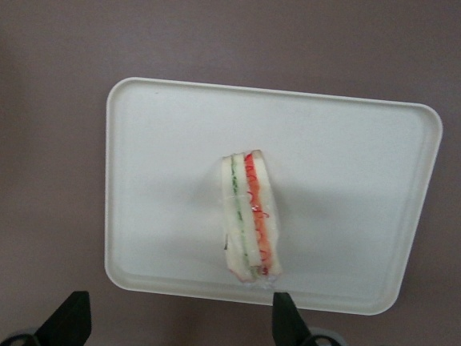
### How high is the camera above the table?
approx. 373 mm

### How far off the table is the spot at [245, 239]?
approx. 82 mm

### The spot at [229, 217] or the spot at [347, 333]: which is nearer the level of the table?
the spot at [347, 333]

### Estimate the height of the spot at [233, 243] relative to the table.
approx. 77 mm

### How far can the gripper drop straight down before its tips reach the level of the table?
approx. 228 mm

